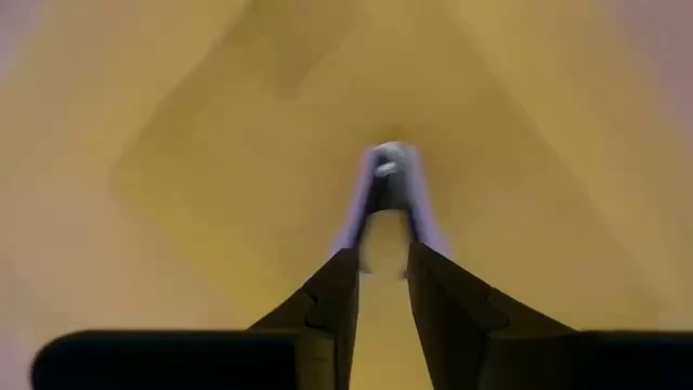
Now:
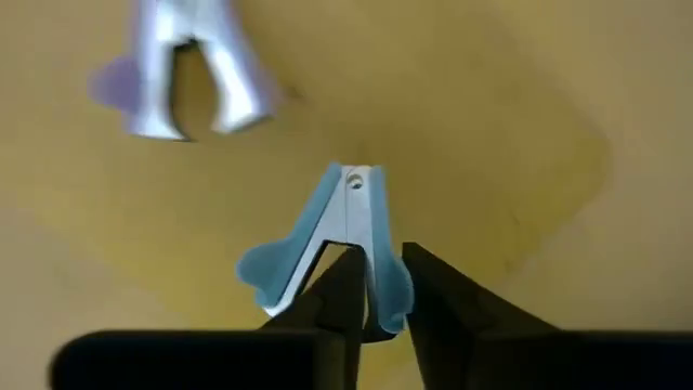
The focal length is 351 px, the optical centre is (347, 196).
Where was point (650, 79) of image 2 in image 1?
out of view
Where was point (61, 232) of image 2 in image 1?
[212, 302]
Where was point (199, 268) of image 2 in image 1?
hidden
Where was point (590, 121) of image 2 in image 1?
[647, 289]
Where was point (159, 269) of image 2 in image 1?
hidden
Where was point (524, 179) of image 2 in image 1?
[588, 320]
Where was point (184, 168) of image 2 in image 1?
hidden
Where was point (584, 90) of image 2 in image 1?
[647, 268]
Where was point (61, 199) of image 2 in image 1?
[219, 280]
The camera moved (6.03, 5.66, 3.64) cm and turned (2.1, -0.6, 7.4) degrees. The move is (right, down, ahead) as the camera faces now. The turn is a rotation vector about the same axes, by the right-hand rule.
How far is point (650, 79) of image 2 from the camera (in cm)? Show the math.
Same point in image 1: out of view, so can't triangulate
Estimated depth ≈ 11.7 cm
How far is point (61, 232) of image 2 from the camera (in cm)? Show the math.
Same point in image 1: (212, 302)
Lens distortion: small
Corrected for the turn = (212, 302) rotated by (-2.1, 0.6, -7.4) degrees = (230, 332)
Shift in x = 230 − 61 = 169 px
Pixels from centre = 230 − 347 = -117 px
Depth = (focal length × move right − pixels from centre × move ahead) / shift = (351 × 6.03 − (-117) × 3.64) / 169 = (2116.53 − (-425.88)) / 169 = 2542.41 / 169 = 15.0 cm
